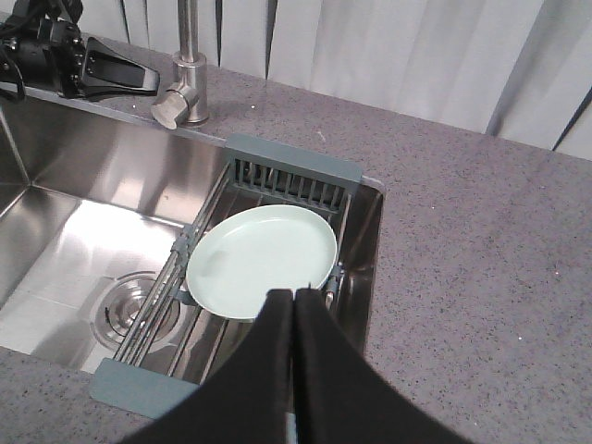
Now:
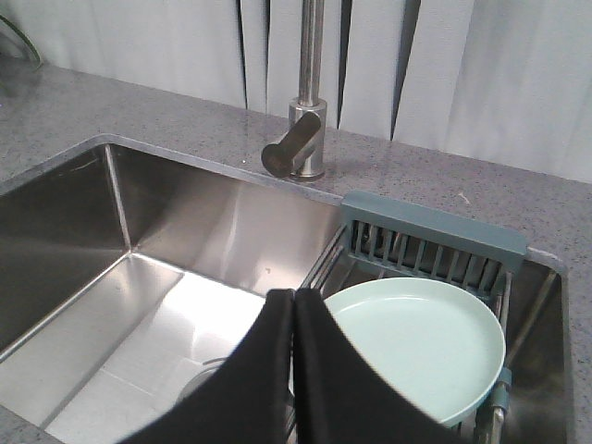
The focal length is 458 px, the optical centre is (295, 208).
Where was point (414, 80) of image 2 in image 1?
[282, 29]
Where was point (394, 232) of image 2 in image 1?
[268, 168]
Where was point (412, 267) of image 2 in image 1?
[283, 192]
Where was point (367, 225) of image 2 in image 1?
[247, 162]
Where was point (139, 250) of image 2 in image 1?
[36, 183]
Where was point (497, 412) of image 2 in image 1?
[328, 294]
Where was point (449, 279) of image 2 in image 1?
[310, 199]
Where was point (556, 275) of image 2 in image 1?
[380, 194]
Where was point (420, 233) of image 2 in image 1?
[287, 169]
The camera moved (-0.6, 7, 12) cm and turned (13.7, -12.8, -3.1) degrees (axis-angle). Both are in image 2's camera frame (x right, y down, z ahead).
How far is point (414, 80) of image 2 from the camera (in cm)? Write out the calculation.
In image 1: (282, 29)
Lens distortion: small
Corrected for the turn = (282, 29) rotated by (-13.7, 12.8, 3.1) degrees = (390, 147)
Shift in y = 147 - 80 = 67 px
Pixels from centre = 147 - 208 = -61 px
Depth = (focal length * move down - pixels from centre * move ahead) / shift = (458 * 7 - (-61) * 12) / 67 = (3206 - (-732)) / 67 = 3938 / 67 = 58.8 cm
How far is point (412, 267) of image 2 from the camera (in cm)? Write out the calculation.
In image 1: (283, 192)
Lens distortion: small
Corrected for the turn = (283, 192) rotated by (-13.7, 12.8, 3.1) degrees = (386, 306)
Shift in y = 306 - 267 = 39 px
Pixels from centre = 306 - 208 = 98 px
Depth = (focal length * move down - pixels from centre * move ahead) / shift = (458 * 7 - 98 * 12) / 39 = (3206 - 1176) / 39 = 2030 / 39 = 52.1 cm
